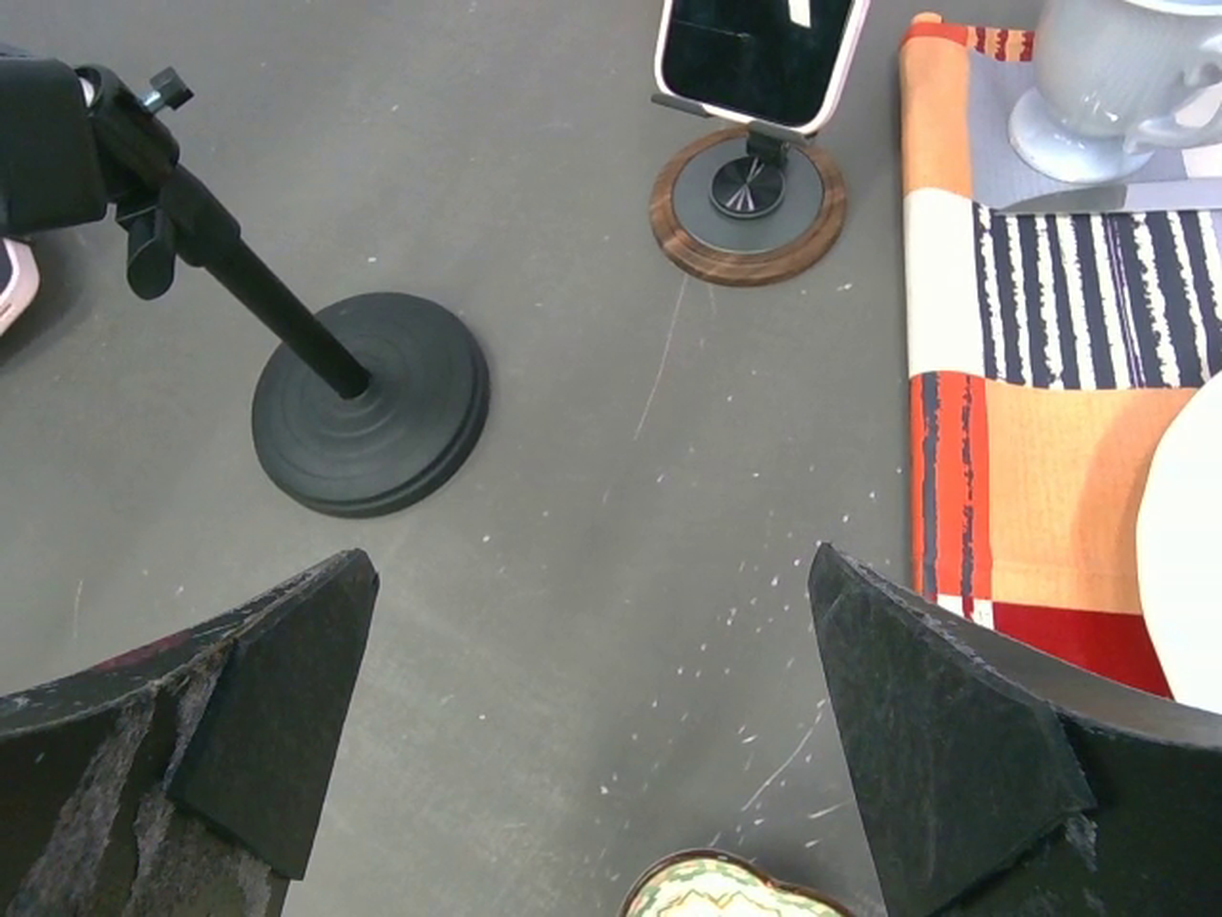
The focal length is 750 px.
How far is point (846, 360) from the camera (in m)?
0.328
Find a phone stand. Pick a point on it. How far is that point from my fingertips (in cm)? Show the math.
Where the fingertips would meet: at (592, 566), depth ≈ 14.9 cm
Phone stand: at (745, 209), depth ≈ 35.2 cm
Forward = object depth - fingertip depth = 35.2 - 14.9 = 20.3 cm
Right of the fingertips ≈ 6.7 cm
Down from the fingertips ≈ -14.1 cm
Total distance = √(forward² + right² + down²) = √(20.3² + 6.7² + (-14.1)²) = 25.6 cm
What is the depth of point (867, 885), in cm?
25.4
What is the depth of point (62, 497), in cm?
36.0
